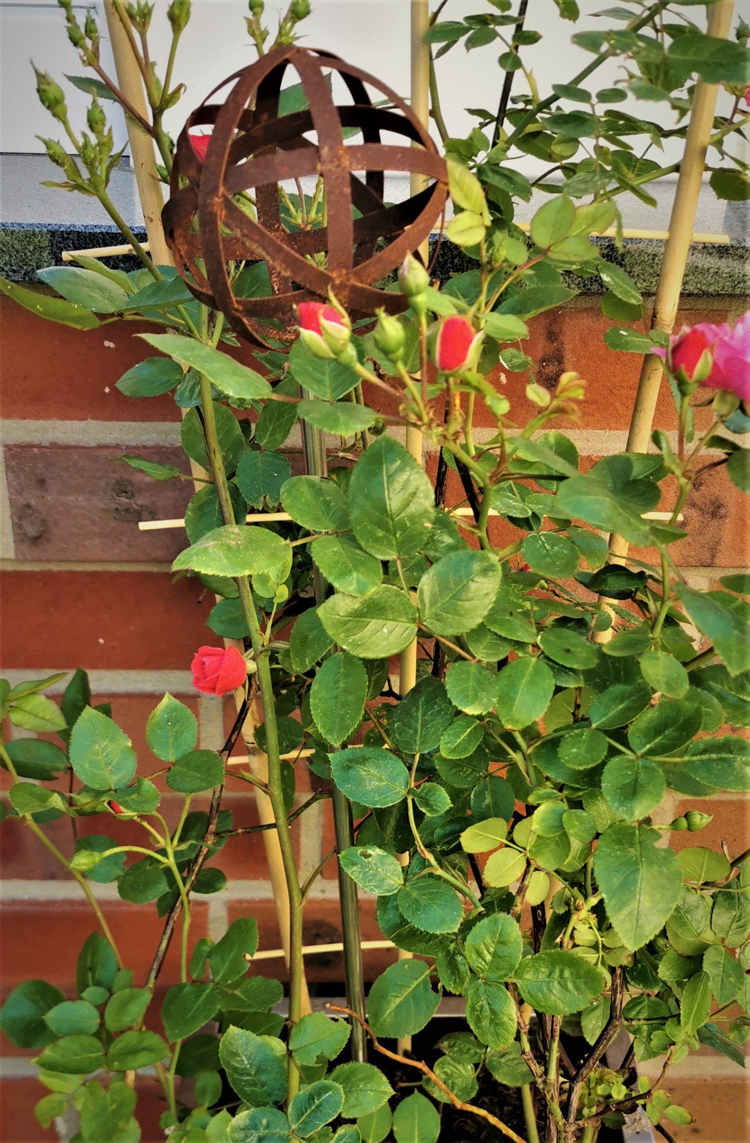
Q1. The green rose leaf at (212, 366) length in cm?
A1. Somewhere around 6.9 cm.

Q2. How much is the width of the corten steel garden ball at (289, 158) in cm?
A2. Just about 15.2 cm.

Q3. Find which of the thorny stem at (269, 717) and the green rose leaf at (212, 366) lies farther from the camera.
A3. I'd go with the thorny stem.

